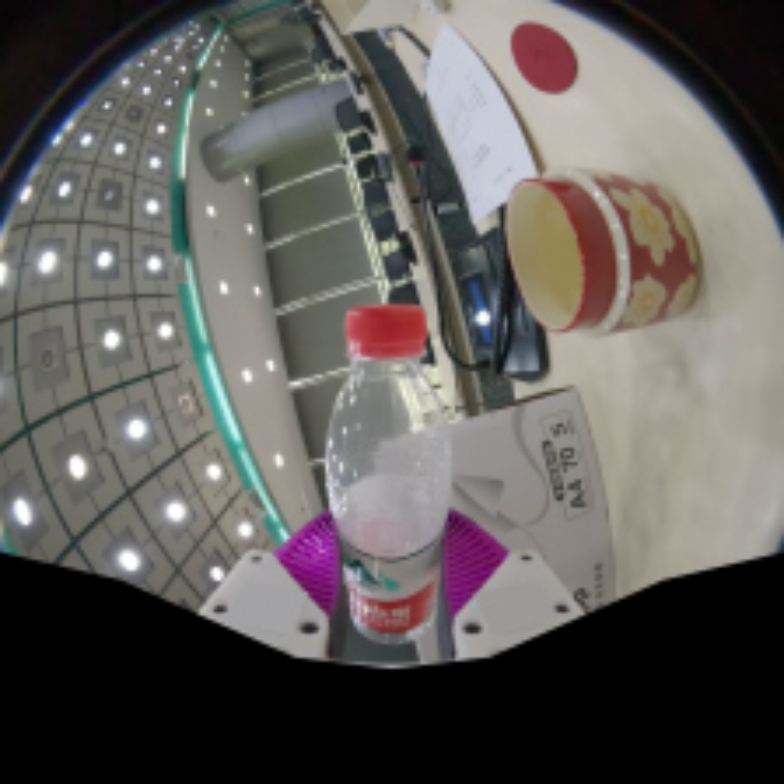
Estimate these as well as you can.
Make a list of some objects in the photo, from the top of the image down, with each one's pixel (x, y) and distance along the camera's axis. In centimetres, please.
- red floral cup: [589, 250]; 8.9 cm
- black electronic device: [502, 334]; 37.8 cm
- white paper box: [530, 474]; 26.2 cm

